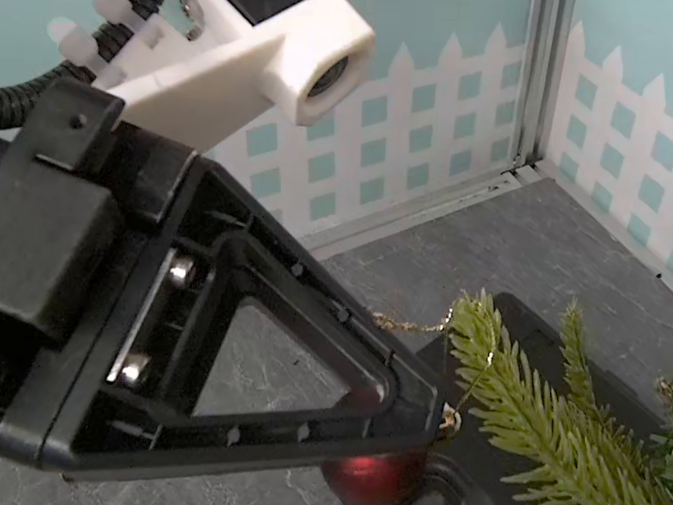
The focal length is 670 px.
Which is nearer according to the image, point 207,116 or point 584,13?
point 207,116

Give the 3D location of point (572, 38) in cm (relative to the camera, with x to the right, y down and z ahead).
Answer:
(26.3, -22.2, 69.3)

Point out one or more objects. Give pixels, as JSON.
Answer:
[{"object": "red ornament", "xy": [370, 478]}]

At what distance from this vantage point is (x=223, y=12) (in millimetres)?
193

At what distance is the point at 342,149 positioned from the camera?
2.321 ft

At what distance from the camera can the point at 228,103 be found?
0.660ft

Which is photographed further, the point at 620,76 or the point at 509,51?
the point at 509,51

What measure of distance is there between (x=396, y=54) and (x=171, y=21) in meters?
0.48

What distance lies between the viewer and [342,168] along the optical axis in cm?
72.4

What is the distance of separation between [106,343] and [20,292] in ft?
0.07

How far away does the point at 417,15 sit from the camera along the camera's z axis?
64.4cm

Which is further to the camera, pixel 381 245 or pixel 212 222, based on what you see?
pixel 381 245

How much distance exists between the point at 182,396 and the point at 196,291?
23 mm

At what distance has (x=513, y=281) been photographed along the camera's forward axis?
64.1 centimetres

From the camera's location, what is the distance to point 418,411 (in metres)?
0.17

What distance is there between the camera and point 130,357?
0.490 feet

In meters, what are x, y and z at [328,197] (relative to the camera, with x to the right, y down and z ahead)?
(-0.003, -0.059, 0.740)

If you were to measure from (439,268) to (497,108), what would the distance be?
0.721 ft
